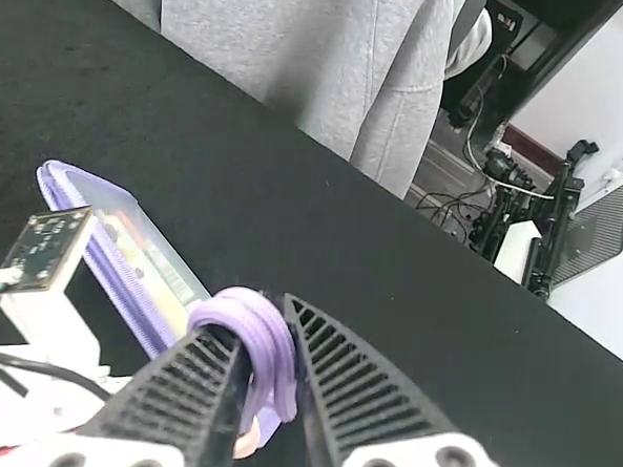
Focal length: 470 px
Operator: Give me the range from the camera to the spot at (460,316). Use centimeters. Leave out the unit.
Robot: 44.6
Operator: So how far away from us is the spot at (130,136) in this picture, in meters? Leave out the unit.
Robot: 0.452
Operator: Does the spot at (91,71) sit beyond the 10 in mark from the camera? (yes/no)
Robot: yes
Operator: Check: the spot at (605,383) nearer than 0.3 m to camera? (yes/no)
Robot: no
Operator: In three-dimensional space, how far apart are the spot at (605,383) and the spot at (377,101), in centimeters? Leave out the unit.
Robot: 37.7
